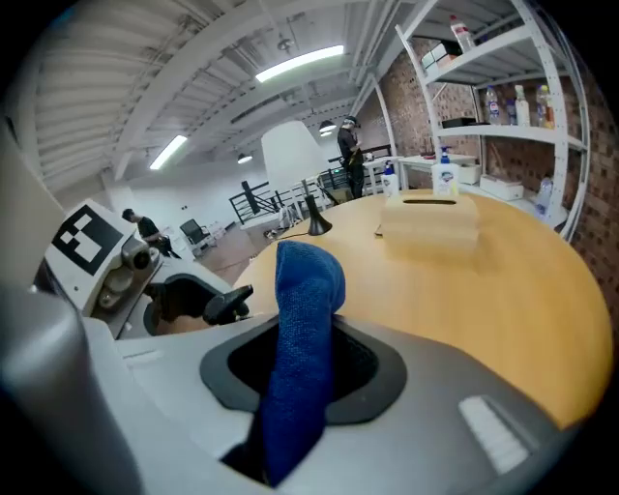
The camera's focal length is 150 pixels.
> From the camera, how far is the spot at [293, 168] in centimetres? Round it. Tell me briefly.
The camera is 37 cm from the spot at [293, 168].
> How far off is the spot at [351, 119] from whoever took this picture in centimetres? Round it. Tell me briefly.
The depth is 192 cm.
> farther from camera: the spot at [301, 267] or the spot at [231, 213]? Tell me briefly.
The spot at [231, 213] is further.
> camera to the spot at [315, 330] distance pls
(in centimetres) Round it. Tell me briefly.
Somewhere near 7 cm.
